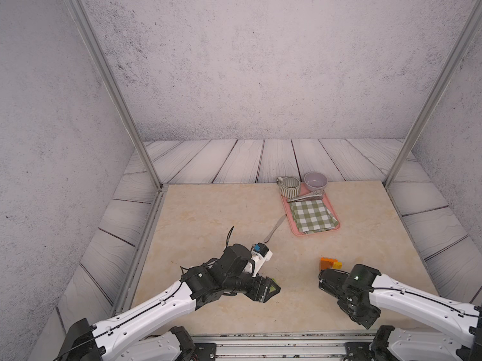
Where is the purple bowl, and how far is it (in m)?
(314, 181), 1.205 m
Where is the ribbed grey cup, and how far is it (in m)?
(290, 187), 1.129 m
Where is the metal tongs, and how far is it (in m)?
(312, 196), 1.126 m
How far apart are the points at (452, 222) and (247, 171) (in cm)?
85.5
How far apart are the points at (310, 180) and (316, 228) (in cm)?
27.4
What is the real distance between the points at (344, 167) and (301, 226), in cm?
40.0
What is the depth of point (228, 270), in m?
0.570
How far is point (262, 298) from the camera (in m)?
0.639
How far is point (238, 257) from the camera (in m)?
0.570
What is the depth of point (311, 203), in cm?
113.0
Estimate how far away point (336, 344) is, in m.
0.776
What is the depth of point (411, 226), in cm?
108.8
